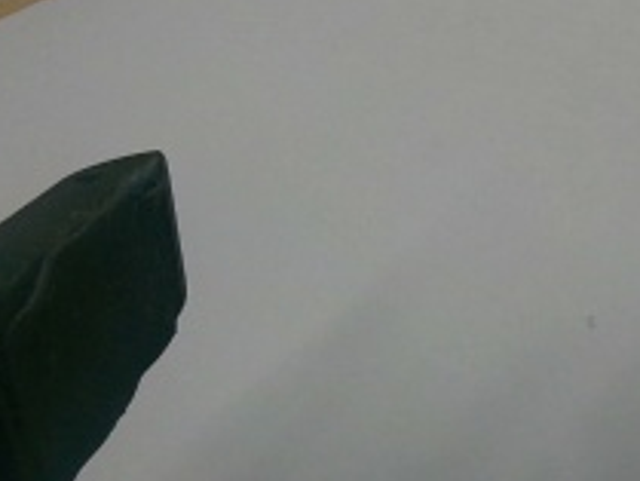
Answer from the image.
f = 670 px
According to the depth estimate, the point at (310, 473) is 16.3 cm from the camera.
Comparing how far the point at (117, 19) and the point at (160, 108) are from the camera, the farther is the point at (117, 19).
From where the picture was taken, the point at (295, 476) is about 16.3 cm away.
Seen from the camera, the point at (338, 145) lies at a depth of 24.6 cm.
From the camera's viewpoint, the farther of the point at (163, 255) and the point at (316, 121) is the point at (316, 121).
